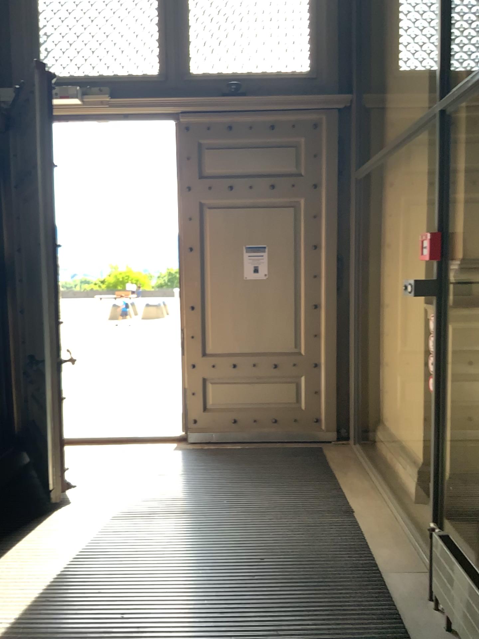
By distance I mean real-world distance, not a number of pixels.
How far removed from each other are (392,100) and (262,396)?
2658 mm

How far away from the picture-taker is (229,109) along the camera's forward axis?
4570 mm

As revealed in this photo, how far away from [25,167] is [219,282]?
6.10 feet

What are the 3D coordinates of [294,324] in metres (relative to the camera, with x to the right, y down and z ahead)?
(0.50, 0.11, 4.77)

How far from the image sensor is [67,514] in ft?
11.3

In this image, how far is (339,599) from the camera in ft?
8.31

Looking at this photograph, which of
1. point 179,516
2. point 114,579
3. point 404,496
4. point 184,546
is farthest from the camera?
point 404,496

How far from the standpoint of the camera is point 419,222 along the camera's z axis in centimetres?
367

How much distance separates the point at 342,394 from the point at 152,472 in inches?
69.0

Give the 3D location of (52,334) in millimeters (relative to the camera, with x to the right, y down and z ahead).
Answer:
(-1241, 147, 3570)

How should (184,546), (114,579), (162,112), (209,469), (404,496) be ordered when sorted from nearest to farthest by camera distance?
(114,579), (184,546), (404,496), (209,469), (162,112)

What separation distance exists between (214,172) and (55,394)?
7.60ft

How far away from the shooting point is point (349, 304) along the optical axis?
4.64 meters

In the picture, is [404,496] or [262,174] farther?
[262,174]

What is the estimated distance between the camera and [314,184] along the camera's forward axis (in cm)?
467

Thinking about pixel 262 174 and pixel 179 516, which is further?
pixel 262 174

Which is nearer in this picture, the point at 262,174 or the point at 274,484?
the point at 274,484

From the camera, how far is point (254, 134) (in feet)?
15.2

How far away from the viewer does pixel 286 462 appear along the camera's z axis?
170 inches

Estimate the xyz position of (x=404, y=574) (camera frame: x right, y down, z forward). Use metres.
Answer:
(0.84, 1.32, 2.71)

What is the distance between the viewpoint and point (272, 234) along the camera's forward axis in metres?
4.71

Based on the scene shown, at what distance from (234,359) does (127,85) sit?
100 inches

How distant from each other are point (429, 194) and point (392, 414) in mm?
1951
